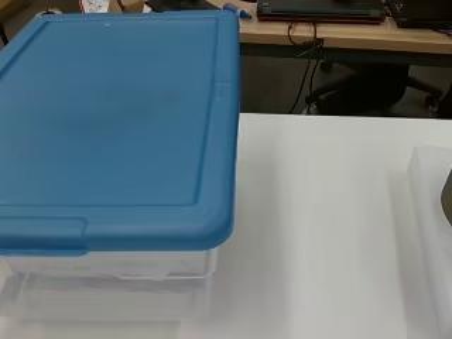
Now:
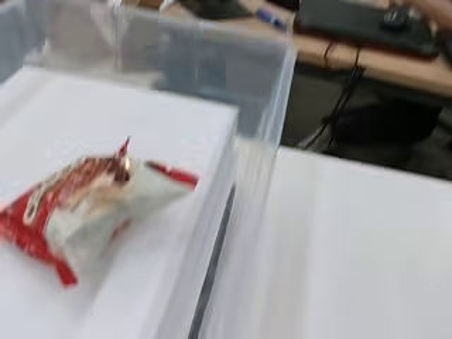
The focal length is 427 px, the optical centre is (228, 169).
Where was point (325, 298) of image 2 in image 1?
[298, 204]
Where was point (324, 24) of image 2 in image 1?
[283, 8]
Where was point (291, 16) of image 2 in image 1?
[254, 7]
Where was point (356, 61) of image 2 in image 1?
[315, 34]
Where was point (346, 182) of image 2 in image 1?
[309, 126]
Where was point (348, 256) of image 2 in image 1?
[313, 175]
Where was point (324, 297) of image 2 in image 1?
[297, 204]
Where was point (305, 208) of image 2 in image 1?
[279, 149]
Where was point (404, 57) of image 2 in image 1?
[357, 24]
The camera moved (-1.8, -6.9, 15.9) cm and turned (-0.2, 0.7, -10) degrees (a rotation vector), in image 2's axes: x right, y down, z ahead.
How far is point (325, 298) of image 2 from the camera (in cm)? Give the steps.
In image 1: (298, 204)
Lens distortion: small
With the camera's turn undone = (298, 204) rotated by (0.2, -0.7, 10) degrees = (286, 214)
Shift in y = 214 - 298 = -84 px
Pixels from centre = 214 - 169 = 45 px
Depth = (focal length * move down - pixels from centre * move ahead) / shift = (427 * (-6.9) - 45 * 15.9) / (-84) = (-2946.3 - 715.5) / (-84) = -3661.8 / (-84) = 43.6 cm
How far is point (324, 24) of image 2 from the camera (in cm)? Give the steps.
In image 1: (283, 8)
Lens distortion: small
With the camera's turn undone = (283, 8) rotated by (0.2, -0.7, 10) degrees = (305, 18)
Shift in x = 305 - 324 = -19 px
Pixels from centre = 305 - 228 = 77 px
Depth = (focal length * move right - pixels from centre * move ahead) / shift = (427 * (-1.8) - 77 * 15.9) / (-19) = (-768.6 - 1224.3) / (-19) = -1992.9 / (-19) = 104.9 cm
